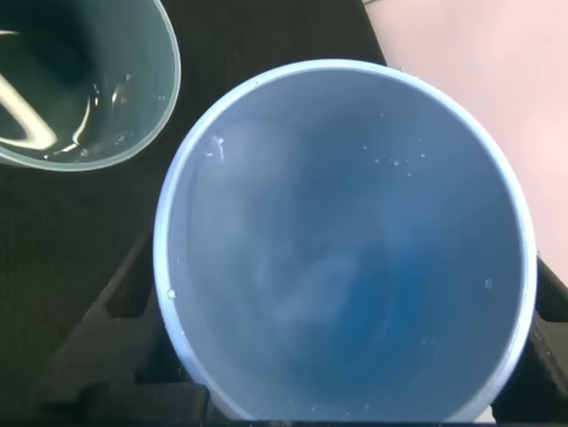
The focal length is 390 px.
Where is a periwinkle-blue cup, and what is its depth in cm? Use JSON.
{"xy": [344, 240], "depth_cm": 12.4}
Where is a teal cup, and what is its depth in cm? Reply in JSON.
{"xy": [37, 73], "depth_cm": 18.4}
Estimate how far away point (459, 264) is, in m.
0.095
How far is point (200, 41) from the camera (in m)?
0.249
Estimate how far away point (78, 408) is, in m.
0.062
